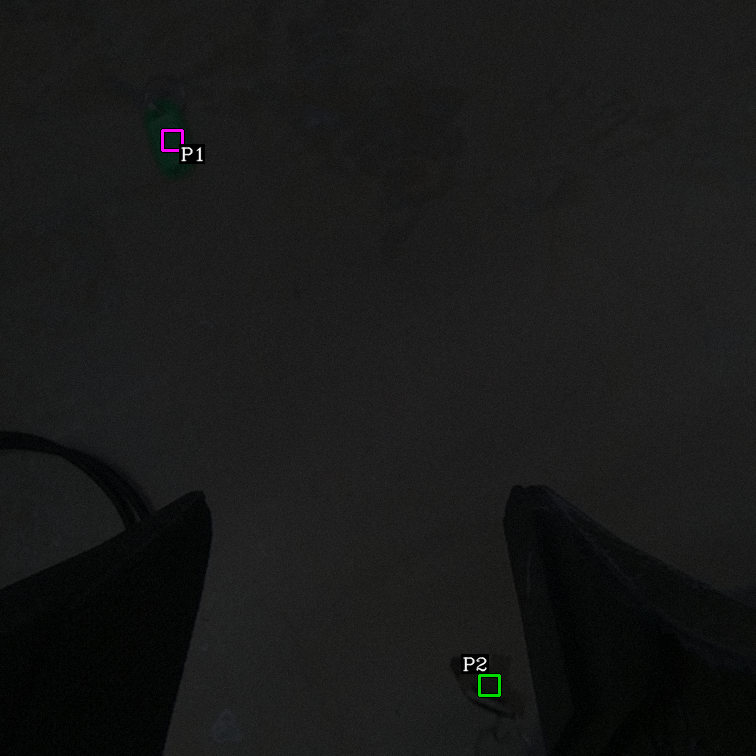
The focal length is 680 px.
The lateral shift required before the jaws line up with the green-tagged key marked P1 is 5.0 inches to the left.
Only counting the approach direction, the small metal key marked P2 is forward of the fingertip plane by 1.4 inches.
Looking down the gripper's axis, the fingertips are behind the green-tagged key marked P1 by 11.2 inches.
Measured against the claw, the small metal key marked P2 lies right.
